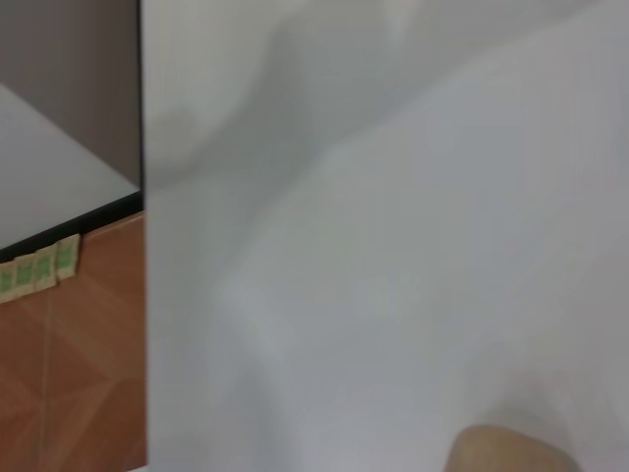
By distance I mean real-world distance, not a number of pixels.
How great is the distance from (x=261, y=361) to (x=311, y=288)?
1.85 inches

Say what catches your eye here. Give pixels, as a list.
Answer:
- brown tiled floor (69, 374)

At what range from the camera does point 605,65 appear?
1.038 feet

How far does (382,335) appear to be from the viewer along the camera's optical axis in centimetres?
29.9

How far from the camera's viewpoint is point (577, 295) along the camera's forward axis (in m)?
0.272

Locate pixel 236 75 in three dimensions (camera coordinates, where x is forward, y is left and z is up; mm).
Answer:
(422, 60, 115)

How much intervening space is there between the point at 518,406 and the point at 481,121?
0.505ft

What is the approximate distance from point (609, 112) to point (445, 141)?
0.082 metres

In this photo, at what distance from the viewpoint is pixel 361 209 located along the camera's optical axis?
336mm

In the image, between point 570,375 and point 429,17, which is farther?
point 429,17

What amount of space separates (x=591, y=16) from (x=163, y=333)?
0.990ft

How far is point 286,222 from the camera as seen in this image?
0.352m

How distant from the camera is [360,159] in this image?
0.351 m

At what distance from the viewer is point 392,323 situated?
0.300 meters

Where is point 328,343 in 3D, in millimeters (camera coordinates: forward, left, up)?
(309, -4, -55)

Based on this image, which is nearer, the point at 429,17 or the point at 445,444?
the point at 445,444

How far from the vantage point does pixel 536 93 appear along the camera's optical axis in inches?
12.79
